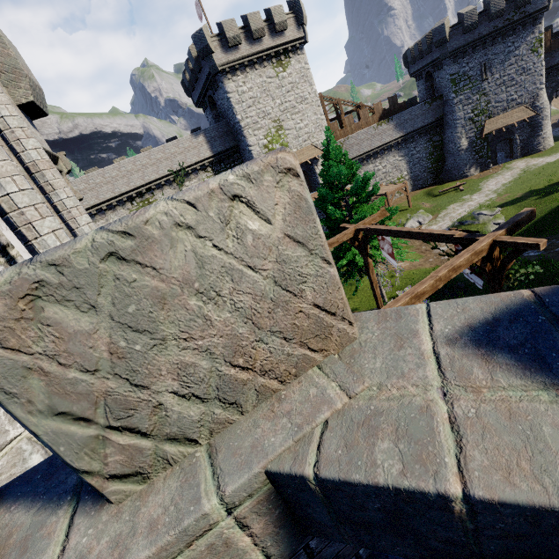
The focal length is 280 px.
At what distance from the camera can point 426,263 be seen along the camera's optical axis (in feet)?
71.6

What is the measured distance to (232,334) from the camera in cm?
120

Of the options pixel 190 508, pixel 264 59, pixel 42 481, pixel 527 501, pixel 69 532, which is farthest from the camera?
pixel 264 59

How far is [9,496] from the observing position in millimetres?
1458

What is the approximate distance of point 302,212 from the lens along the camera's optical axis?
47.4 inches

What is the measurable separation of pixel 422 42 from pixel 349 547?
4692cm

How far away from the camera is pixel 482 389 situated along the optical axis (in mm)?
1010

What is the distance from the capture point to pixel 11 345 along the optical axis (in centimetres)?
90

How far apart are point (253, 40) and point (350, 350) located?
33842 mm

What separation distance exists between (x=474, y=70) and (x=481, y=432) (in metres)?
45.1

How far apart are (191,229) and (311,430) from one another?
0.92 meters

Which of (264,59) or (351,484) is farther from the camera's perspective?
(264,59)

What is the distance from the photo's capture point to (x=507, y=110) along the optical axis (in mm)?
33622

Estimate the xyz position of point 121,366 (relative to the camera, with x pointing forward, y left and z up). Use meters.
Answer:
(1.05, 0.59, -0.32)

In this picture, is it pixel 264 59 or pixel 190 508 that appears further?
pixel 264 59

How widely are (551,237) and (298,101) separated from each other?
992 inches

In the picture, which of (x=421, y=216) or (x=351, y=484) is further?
(x=421, y=216)

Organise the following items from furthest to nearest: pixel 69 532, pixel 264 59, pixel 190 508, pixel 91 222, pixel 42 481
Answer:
1. pixel 264 59
2. pixel 91 222
3. pixel 42 481
4. pixel 69 532
5. pixel 190 508

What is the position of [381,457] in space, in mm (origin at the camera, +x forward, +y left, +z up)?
(944, -343, -597)

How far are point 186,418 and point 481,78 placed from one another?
45.8 meters

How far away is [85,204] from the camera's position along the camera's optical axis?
26428 millimetres

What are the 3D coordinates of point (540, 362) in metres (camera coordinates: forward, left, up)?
(1.01, -0.94, -0.30)

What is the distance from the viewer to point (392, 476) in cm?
88
